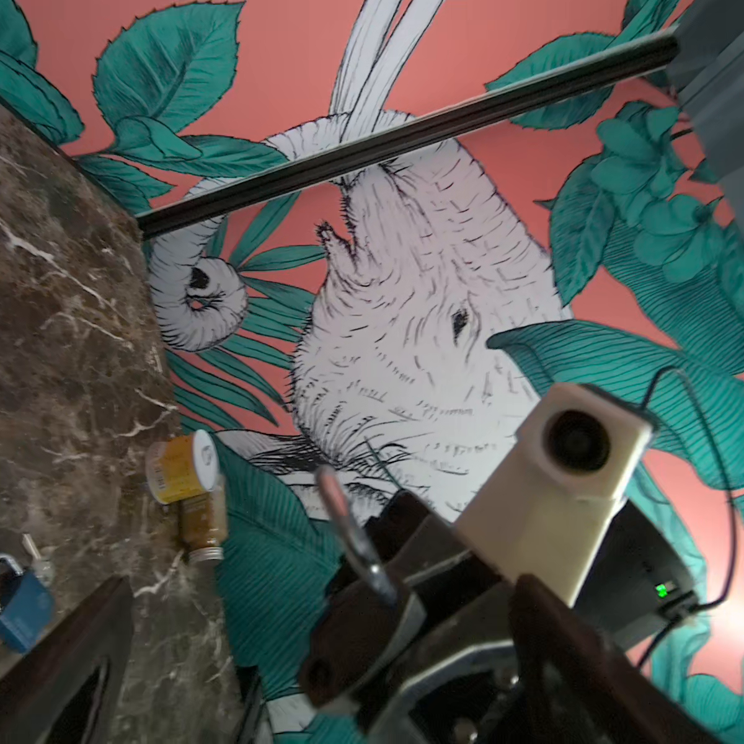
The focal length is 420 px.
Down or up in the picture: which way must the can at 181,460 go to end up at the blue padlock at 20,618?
Down
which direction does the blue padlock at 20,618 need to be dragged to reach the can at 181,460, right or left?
Right
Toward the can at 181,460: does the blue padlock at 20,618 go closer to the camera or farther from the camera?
Farther
